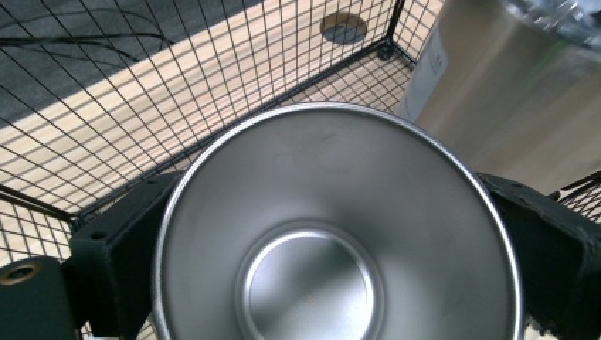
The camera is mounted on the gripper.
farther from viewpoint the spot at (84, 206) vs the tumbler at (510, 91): The spot at (84, 206)
